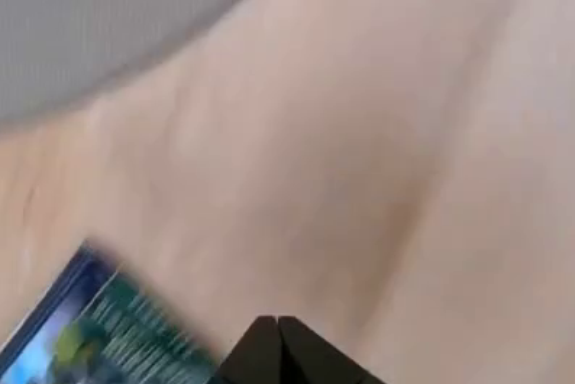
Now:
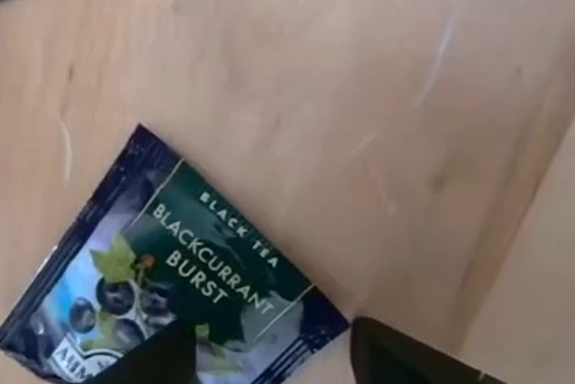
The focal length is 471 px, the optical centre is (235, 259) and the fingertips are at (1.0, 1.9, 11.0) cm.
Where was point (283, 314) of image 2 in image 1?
out of view
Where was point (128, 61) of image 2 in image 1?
[77, 192]
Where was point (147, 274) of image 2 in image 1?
[92, 355]
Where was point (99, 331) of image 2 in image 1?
out of view
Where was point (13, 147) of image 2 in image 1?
out of view
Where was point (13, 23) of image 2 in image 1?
out of view
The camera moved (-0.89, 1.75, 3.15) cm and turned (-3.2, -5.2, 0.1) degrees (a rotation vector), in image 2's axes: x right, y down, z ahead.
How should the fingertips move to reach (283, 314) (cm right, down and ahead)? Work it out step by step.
Same point in image 1: out of view, so can't triangulate
Depth: about 10.9 cm
Right of the camera = (x - centre x) * depth / focal length = (283 - 235) * 10.9 / 471 = 1.1 cm
Down from the camera = (y - centre y) * depth / focal length = (314 - 259) * 10.9 / 471 = 1.3 cm
Offset = (right, down, depth) - fingertips = (1.1, 1.3, 10.9) - (1.0, 1.9, 11.0) = (0.1, -0.6, -0.1) cm
Between the fingers? yes
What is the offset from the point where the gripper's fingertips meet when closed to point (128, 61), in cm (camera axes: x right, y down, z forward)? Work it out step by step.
Same point in image 1: (77, 192)
Lens distortion: small
With the camera's turn undone = (77, 192) rotated by (3.2, 5.2, -0.1) degrees = (122, 167)
Parallax in y = 167 - 61 = 106 px
Pixels from centre = 167 - 259 = -92 px
Depth = (focal length * move down - pixels from centre * move ahead) / parallax = (471 * 1.75 - (-92) * 3.15) / 106 = (824.25 - (-289.8)) / 106 = 1114.05 / 106 = 10.5 cm
Right of the camera = (x - centre x) * depth / focal length = (128 - 235) * 10.5 / 471 = -2.4 cm
Down from the camera = (y - centre y) * depth / focal length = (61 - 259) * 10.5 / 471 = -4.4 cm
Offset = (right, down, depth) - fingertips = (-2.4, -4.4, 10.5) - (1.0, 1.9, 11.0) = (-3.4, -6.3, -0.5) cm
Between the fingers? no
